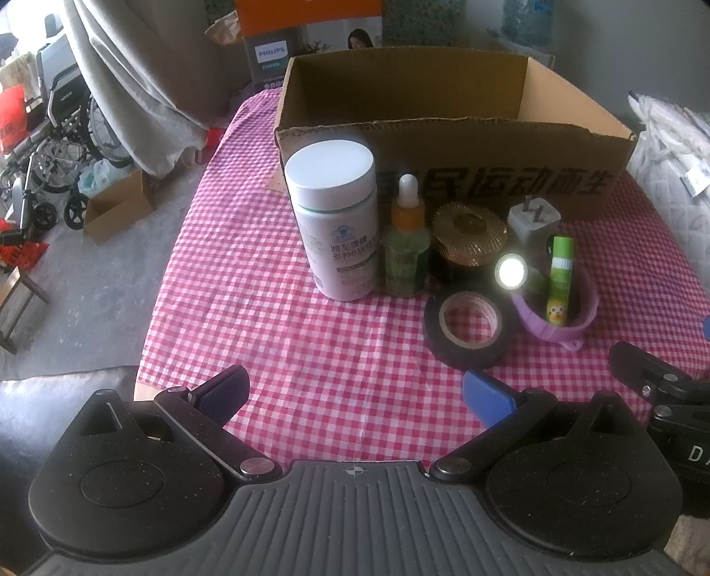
Q: Is the dropper bottle at (408,239) broader than 7 centimetres? Reply YES or NO.
A: NO
Q: Is the white-lidded jar at (329,174) skinnier than 9 centimetres? Reply YES or NO.
A: YES
Q: To place the black tape roll at (459,355) at the white-lidded jar at (329,174), would a person move it down or up in the picture?
A: up
Q: From the camera's view, to reach the black tape roll at (459,355), which way must the white-lidded jar at (329,174) travel horizontally?
A: right
Q: To put the dropper bottle at (408,239) at the black tape roll at (459,355), which way in the frame must it move? Answer with up or down.
A: down
